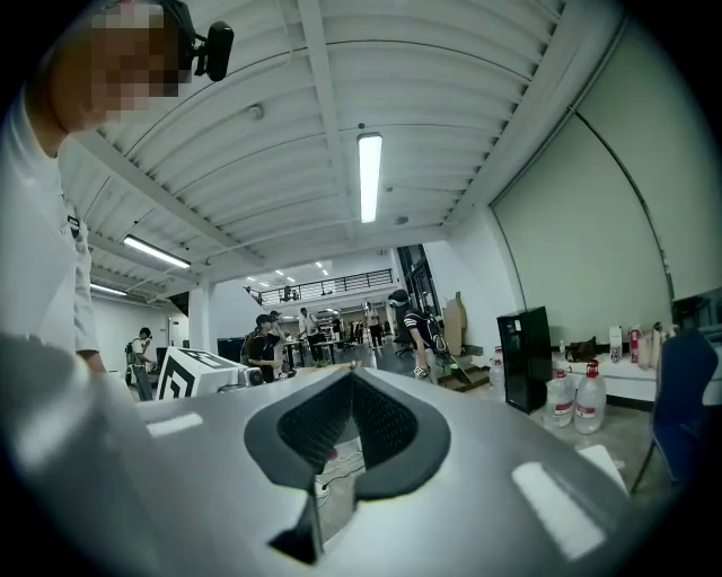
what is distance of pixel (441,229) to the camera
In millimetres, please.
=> Roughly 3411 mm.
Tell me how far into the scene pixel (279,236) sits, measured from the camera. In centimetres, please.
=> Somewhere near 281.6 cm.
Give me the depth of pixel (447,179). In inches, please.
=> Estimated at 81.4 in.
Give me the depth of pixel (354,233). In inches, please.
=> About 126.8 in.
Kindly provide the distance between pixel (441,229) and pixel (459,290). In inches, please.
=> approx 54.1 in
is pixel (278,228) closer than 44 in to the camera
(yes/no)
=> No
